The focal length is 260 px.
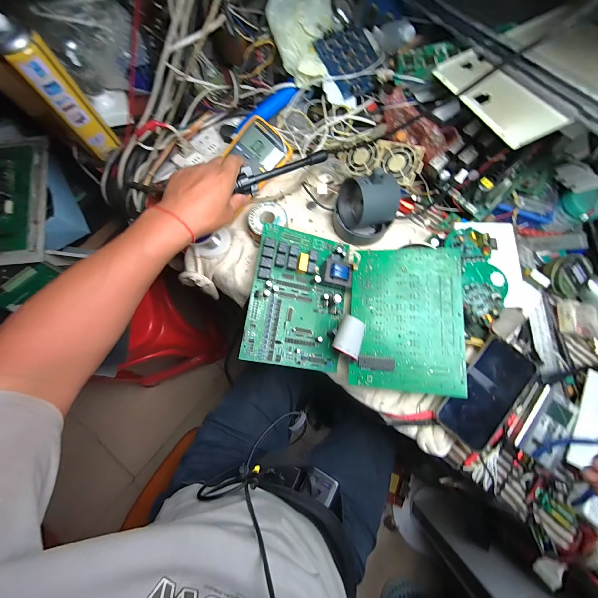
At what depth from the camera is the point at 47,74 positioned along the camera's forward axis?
1.261 ft

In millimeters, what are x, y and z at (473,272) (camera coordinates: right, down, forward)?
(280, -42, 416)

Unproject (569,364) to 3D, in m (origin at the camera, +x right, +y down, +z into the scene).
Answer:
(0.454, 0.111, 0.436)

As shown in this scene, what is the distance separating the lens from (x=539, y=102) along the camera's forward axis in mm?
328

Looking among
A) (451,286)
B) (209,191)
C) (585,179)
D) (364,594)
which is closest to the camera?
(209,191)

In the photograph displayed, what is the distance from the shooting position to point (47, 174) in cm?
60.8

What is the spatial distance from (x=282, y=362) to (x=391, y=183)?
0.32 meters

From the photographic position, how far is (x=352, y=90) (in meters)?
0.47

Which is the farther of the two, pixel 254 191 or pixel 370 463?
pixel 370 463

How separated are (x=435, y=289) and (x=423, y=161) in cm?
22.8

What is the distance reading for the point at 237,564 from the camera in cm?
26.8

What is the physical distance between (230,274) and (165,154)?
270 millimetres

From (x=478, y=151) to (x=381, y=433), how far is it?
1.791 feet

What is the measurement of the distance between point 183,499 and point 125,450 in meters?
0.77

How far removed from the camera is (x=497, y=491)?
0.40 meters

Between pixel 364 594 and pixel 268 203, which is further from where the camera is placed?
pixel 364 594

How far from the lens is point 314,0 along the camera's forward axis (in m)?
0.45

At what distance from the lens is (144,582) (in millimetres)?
204

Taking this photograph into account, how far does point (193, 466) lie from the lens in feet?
1.56

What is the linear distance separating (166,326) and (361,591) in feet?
3.78

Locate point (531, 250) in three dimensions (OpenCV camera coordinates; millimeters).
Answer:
(412, -87, 460)

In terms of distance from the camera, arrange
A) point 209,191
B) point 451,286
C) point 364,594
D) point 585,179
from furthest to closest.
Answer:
point 364,594, point 585,179, point 451,286, point 209,191

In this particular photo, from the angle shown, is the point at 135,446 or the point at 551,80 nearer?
the point at 551,80
